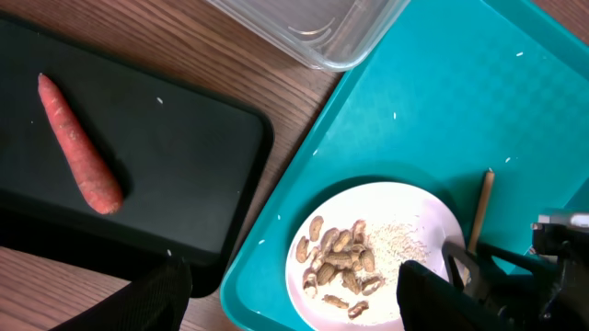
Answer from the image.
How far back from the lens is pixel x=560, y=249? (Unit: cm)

21 centimeters.

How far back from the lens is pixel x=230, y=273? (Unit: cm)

30 centimeters.

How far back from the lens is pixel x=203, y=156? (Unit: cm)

28 centimeters.

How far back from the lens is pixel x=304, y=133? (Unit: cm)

29 centimeters.

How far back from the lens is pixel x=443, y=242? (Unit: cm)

31 centimeters.

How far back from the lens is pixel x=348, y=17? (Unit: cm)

26 centimeters.

